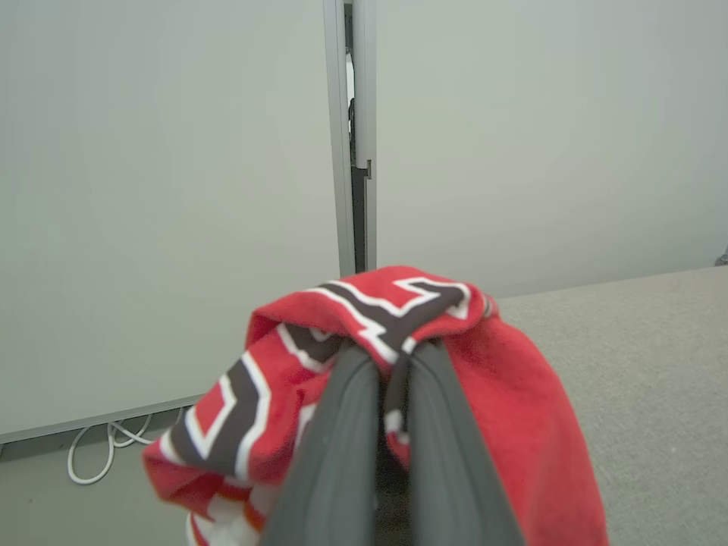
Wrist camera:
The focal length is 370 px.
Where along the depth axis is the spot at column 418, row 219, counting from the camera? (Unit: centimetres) 70.8
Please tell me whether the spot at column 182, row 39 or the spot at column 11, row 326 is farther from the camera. spot at column 11, row 326
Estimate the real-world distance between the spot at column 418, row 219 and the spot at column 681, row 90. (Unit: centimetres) 65.2
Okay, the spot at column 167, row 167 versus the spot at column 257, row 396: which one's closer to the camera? spot at column 257, row 396
